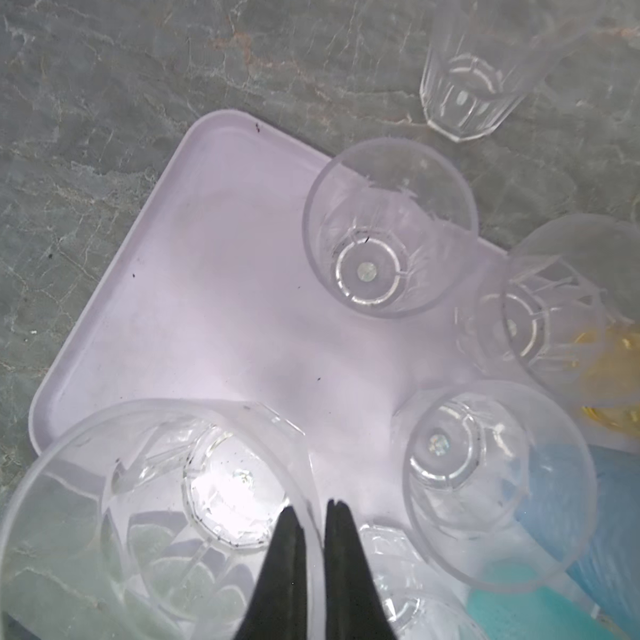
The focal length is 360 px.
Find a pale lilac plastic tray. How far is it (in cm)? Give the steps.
Pixel: (212, 316)
Endpoints: (110, 265), (391, 416)
Apparent size = sqrt((391 - 110)^2 + (416 - 265)^2) = 319 px
Physical size: about 22.6 cm
Depth = focal length * physical size / apparent size = 360 * 22.6 / 319 = 25.5 cm
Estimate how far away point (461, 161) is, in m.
0.271
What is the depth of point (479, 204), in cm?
26.7
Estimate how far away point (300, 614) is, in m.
0.063
